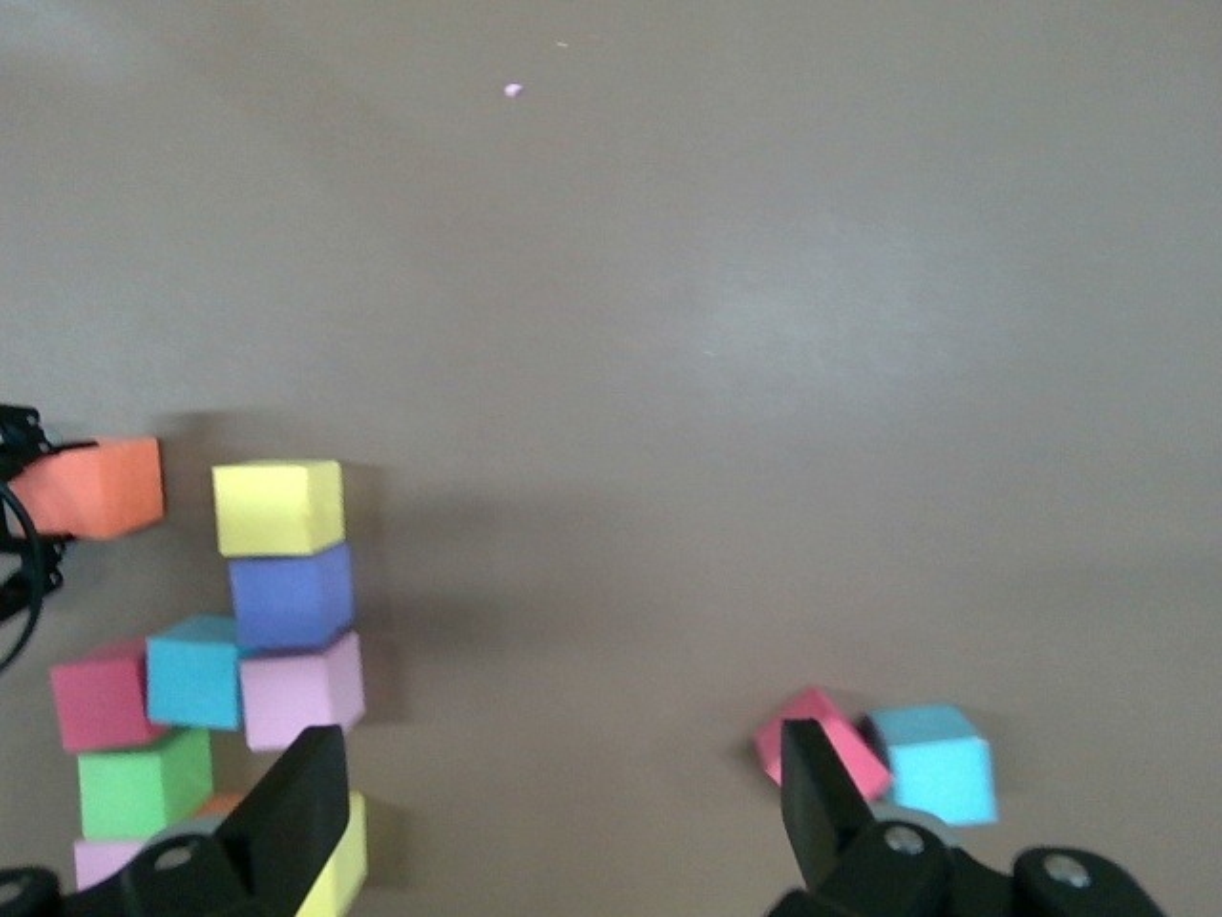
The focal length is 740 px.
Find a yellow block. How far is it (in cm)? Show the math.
Location: (277, 507)
Edges: (215, 510), (343, 506)
Span in the image = √((343 - 215)² + (510 - 506)²) = 128 px
Actual span ≈ 8.2 cm
Distance from the camera = focal length · actual span / span in the image = 740 · 8.2 / 128 = 47.4 cm
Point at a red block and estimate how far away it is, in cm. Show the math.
Location: (100, 688)
Edges: (93, 652), (118, 748)
Span in the image = √((118 - 93)² + (748 - 652)²) = 99 px
Actual span ≈ 6.7 cm
Distance from the camera = focal length · actual span / span in the image = 740 · 6.7 / 99 = 50.1 cm
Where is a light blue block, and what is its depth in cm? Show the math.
Location: (930, 746)
Edges: (926, 705), (935, 814)
Span in the image = √((935 - 926)² + (814 - 705)²) = 109 px
Actual span ≈ 7.3 cm
Distance from the camera = focal length · actual span / span in the image = 740 · 7.3 / 109 = 49.6 cm
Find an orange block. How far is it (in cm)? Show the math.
Location: (96, 491)
Edges: (80, 450), (106, 538)
Span in the image = √((106 - 80)² + (538 - 450)²) = 92 px
Actual span ≈ 5.9 cm
Distance from the camera = focal length · actual span / span in the image = 740 · 5.9 / 92 = 47.5 cm
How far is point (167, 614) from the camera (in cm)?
55.1
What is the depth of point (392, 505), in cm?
54.0
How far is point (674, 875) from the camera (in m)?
0.556
